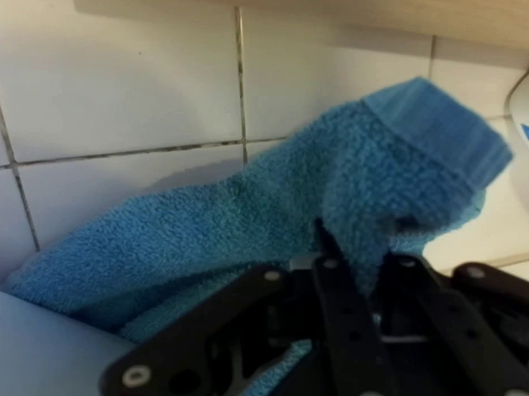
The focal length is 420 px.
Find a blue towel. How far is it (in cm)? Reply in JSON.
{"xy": [222, 225], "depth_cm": 20.4}
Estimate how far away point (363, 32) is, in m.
0.22
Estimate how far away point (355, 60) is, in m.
0.23
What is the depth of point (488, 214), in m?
0.30
